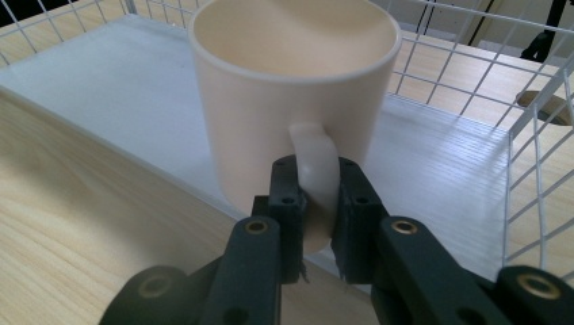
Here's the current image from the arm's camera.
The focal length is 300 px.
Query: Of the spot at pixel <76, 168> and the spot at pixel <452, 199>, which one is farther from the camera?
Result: spot at pixel <76, 168>
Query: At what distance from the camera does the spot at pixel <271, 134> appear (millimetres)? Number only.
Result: 100
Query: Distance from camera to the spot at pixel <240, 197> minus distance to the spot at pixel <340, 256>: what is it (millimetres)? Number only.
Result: 69
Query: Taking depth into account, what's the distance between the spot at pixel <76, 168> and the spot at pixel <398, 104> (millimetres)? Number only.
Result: 240
